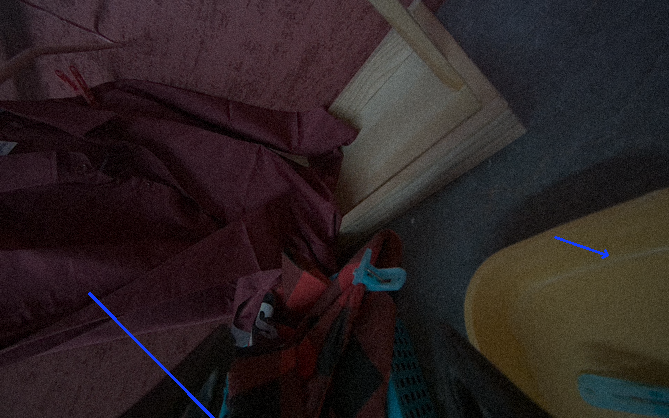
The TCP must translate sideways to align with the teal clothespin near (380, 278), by 3.5 centimeters right.
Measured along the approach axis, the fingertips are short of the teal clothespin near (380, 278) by 6.7 centimeters.
